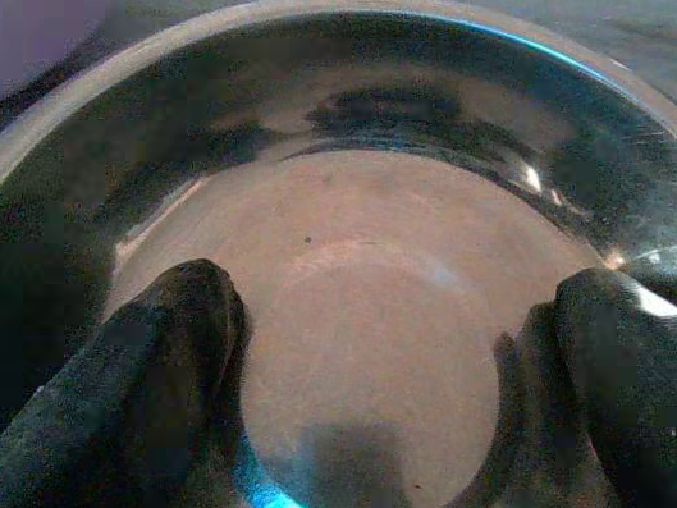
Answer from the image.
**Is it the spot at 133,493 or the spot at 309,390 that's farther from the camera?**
spot at 309,390

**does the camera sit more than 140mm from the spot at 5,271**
no

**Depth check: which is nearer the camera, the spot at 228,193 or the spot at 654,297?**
spot at 654,297

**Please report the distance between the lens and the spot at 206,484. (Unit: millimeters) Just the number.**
90

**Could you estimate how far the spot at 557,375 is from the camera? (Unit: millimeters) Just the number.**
100

